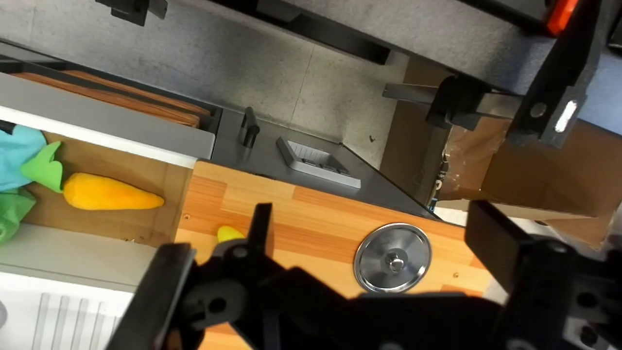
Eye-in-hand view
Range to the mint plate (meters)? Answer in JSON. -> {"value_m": null}
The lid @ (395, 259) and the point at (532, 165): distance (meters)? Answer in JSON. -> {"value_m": 0.73}
